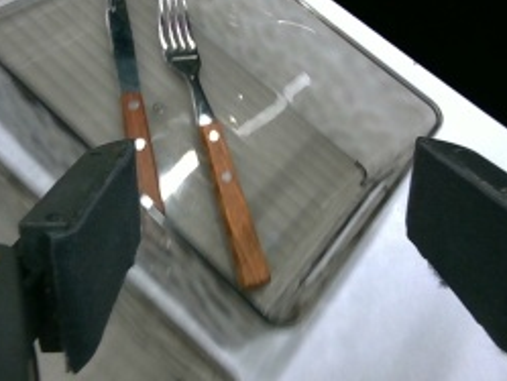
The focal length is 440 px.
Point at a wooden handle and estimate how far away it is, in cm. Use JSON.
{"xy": [247, 253], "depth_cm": 24.2}
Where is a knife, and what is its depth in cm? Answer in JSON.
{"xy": [125, 58], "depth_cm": 28.8}
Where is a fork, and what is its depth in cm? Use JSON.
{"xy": [176, 29], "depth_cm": 32.0}
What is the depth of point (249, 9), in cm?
28.7
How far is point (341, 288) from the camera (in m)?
0.254
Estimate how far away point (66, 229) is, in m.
0.066
